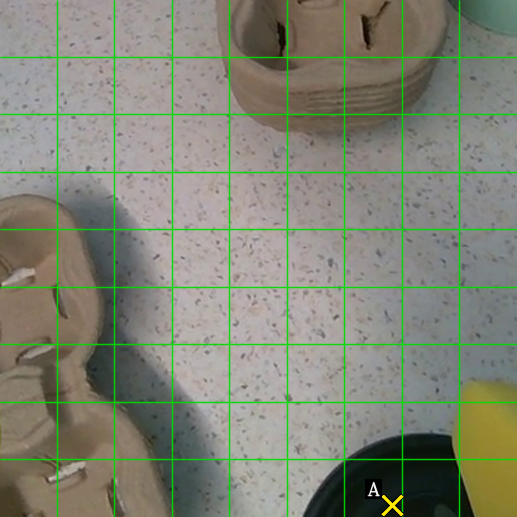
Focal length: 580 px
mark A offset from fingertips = 4.9 cm right; 8.0 cm down; 4.0 cm forward
